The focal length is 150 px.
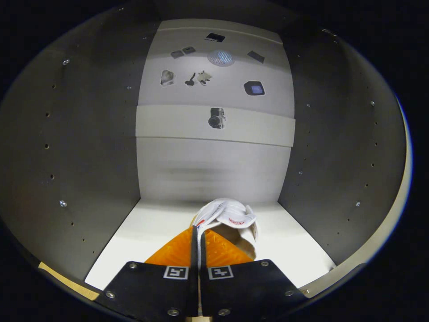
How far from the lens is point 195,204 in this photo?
0.991ft

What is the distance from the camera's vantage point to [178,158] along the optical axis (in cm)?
28.0

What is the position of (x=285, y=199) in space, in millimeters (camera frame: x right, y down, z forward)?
(169, 101, 305)

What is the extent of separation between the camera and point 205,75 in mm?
249

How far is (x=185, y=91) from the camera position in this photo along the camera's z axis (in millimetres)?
252

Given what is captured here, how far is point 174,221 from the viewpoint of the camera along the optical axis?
238 mm

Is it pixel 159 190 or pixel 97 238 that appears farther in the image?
pixel 159 190

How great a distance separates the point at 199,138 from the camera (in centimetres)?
27.5

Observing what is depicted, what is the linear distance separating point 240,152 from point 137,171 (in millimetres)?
220

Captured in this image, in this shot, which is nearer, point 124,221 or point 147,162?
point 124,221

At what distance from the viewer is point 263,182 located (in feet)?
1.035

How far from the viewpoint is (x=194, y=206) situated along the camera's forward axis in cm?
29.7

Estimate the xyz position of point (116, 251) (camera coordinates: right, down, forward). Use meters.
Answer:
(-0.134, 0.146, 0.131)

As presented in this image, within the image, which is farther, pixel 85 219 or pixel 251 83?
pixel 251 83

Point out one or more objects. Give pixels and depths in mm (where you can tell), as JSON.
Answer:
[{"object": "pale back panel", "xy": [213, 166], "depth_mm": 292}, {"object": "white shoe", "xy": [229, 217]}, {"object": "cross rail", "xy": [178, 123], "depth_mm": 263}]

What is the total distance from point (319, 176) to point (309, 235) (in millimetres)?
128

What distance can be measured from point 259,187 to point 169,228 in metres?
0.214

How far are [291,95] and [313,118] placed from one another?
94 millimetres
